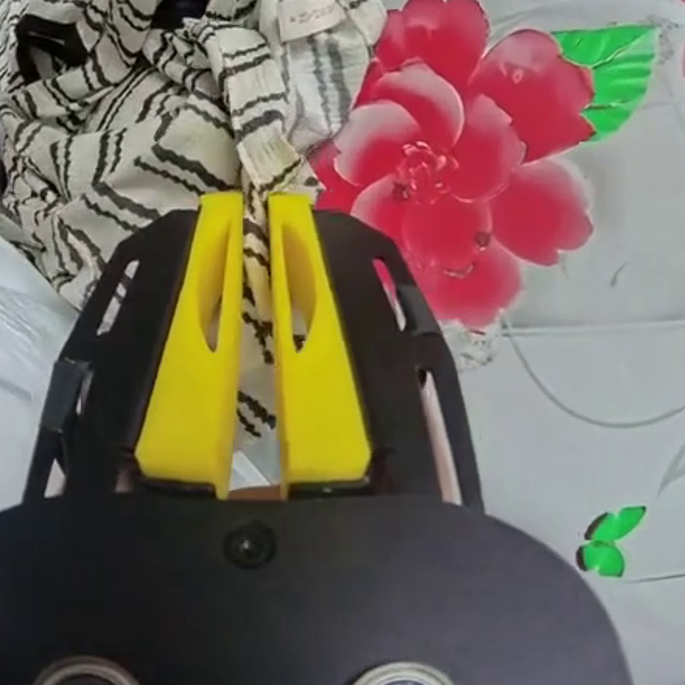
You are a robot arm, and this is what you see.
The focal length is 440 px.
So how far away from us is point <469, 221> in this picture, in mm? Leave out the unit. 198
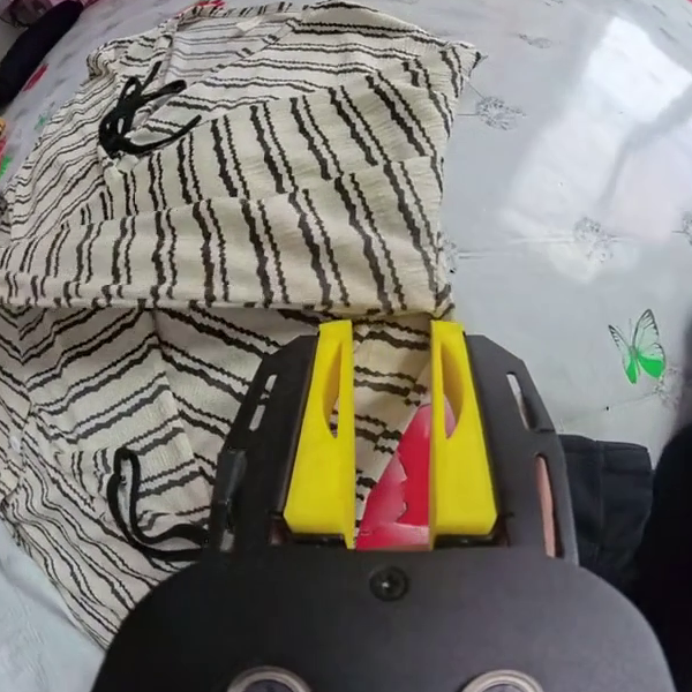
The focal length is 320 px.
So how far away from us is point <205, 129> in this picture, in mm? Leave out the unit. 228
